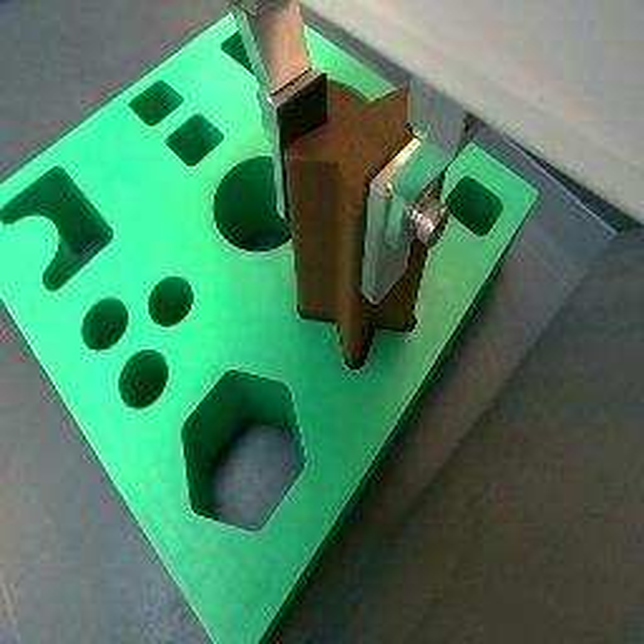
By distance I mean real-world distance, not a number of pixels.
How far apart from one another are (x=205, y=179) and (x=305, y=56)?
10.0 centimetres

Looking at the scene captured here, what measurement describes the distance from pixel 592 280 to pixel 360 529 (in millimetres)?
189

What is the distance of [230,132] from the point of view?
0.769 feet

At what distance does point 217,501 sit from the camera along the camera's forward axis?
0.20m

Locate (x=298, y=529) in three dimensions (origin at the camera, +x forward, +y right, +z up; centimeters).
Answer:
(14.4, -0.6, -5.8)

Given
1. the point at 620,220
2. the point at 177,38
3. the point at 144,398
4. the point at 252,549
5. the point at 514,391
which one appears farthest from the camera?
the point at 177,38

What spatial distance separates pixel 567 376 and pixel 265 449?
161 millimetres

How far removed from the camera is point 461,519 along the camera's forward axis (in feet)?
0.59

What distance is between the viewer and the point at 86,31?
362 mm

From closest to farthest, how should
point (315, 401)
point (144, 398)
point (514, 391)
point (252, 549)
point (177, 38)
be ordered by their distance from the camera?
point (252, 549)
point (315, 401)
point (144, 398)
point (514, 391)
point (177, 38)

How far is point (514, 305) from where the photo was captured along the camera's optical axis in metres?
0.25

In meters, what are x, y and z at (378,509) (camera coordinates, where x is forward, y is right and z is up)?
(0.200, 0.033, -0.072)

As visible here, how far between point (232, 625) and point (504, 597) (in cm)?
9.9

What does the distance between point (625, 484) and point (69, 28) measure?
479 millimetres

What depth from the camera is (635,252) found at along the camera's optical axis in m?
0.24

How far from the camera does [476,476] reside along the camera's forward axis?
0.19 metres

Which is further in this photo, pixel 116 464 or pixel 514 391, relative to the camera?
pixel 514 391

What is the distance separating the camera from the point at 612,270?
0.24 meters

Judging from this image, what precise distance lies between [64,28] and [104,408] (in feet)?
1.10

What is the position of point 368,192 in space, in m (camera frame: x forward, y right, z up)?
(0.121, 0.017, 0.030)

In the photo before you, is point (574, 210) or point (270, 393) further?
point (574, 210)

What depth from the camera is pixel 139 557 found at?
19.1cm

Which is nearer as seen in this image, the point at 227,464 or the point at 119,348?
the point at 119,348
